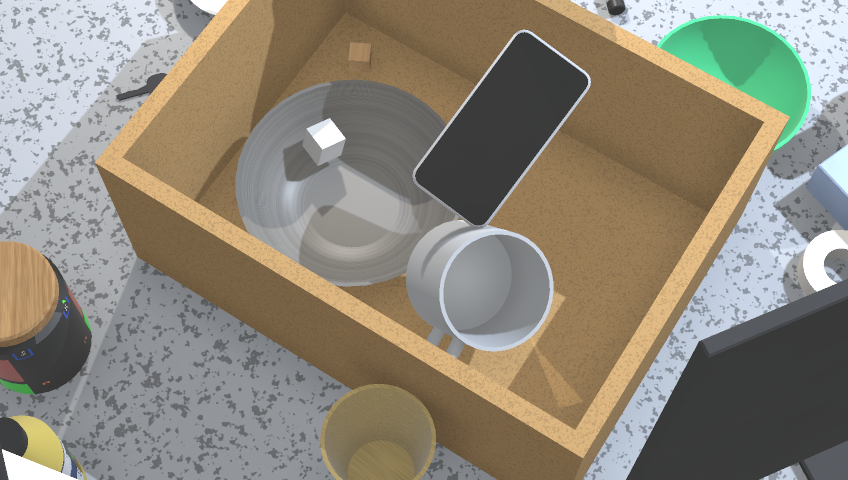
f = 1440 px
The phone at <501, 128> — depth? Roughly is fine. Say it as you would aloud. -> forty-two inches
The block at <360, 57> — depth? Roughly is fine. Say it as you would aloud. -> forty-eight inches
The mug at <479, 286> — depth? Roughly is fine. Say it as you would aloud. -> forty-four inches
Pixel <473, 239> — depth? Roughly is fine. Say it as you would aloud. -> forty-one inches
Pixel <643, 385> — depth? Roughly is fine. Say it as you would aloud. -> forty-five inches
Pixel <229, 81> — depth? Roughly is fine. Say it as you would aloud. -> forty-four inches
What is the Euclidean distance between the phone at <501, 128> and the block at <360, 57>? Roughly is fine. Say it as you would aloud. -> nine inches
